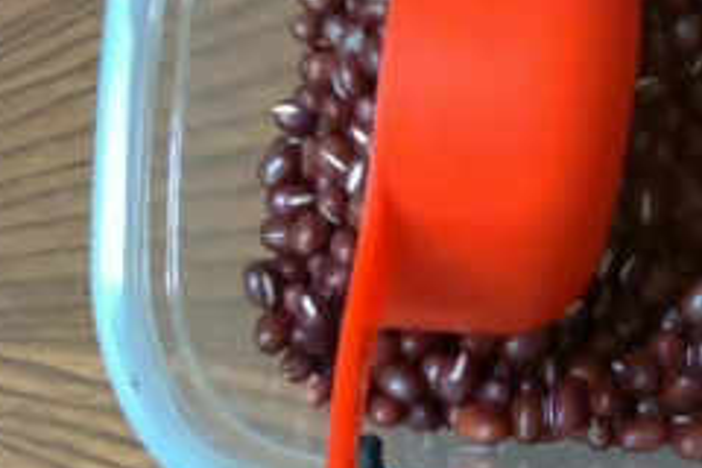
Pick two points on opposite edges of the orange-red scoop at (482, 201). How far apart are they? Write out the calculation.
Actual size ≈ 3.1 cm
Opposite edges: (369, 184), (609, 221)
Apparent size = √((609 − 369)² + (221 − 184)²) = 243 px
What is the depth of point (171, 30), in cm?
15.0
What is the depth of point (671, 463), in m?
0.139
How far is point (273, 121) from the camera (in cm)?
16.5
